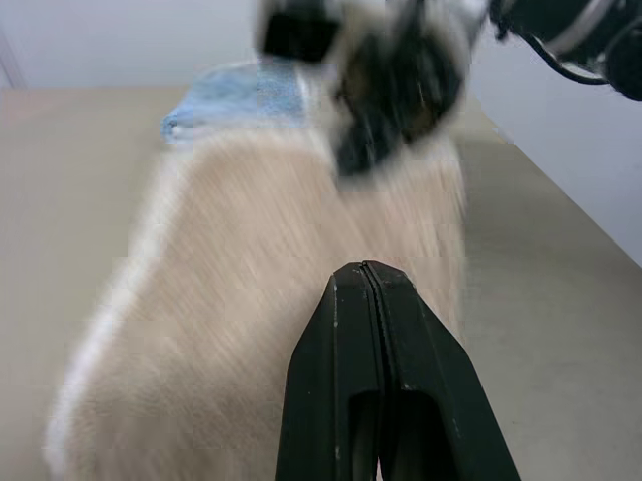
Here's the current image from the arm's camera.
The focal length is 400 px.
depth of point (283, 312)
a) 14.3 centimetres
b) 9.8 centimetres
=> b)
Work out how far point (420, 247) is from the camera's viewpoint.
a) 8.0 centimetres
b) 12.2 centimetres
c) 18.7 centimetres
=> b)
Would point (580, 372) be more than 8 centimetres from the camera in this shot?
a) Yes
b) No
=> a)
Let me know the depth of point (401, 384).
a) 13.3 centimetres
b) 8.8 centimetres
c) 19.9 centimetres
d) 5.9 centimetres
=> d)
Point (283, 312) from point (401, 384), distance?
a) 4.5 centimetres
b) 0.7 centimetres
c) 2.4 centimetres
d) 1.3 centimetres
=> a)
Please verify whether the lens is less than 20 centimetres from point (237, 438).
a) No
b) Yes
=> b)
